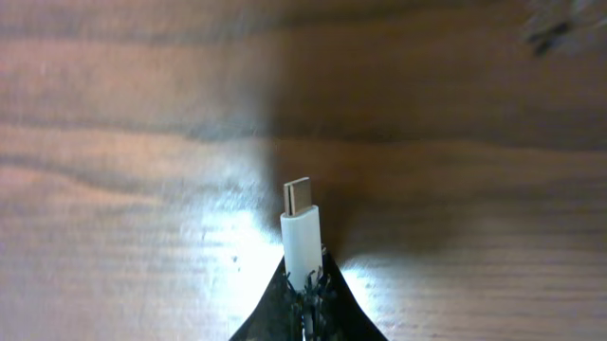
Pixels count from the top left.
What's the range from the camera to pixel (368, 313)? 10.1 centimeters
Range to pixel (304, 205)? 8.6 centimeters
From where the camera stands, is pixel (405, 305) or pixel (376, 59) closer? Pixel (376, 59)
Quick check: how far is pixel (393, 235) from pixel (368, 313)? 3.1 centimeters
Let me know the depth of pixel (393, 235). 9.0 centimeters
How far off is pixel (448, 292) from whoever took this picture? 9.4 centimeters
